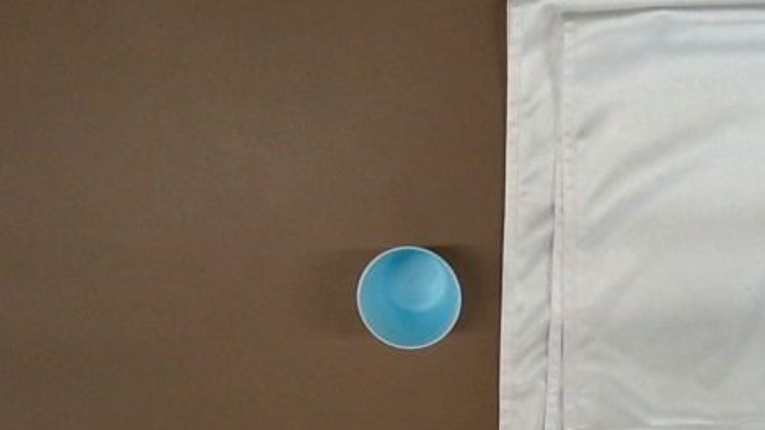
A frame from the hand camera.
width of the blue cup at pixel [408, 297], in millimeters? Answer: 84 mm
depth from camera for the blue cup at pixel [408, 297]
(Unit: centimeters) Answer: 54.1 cm
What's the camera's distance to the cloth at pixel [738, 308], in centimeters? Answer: 54.7 cm
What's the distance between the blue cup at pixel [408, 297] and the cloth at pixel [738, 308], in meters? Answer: 0.286 m
